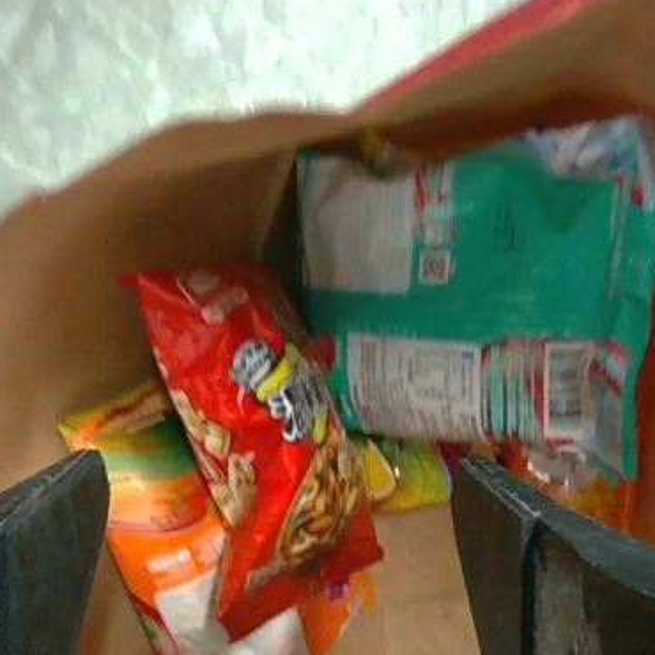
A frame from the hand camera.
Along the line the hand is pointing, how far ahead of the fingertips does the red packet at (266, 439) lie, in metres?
approximately 0.049 metres
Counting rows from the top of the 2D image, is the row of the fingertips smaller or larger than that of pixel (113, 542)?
smaller
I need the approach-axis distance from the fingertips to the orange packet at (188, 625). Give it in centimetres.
approximately 1.3 centimetres
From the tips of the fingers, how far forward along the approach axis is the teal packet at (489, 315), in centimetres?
approximately 10.2 centimetres
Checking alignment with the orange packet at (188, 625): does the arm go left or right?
left
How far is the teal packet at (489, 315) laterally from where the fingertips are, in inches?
right by 2.8 inches
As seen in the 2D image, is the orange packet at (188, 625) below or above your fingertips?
below
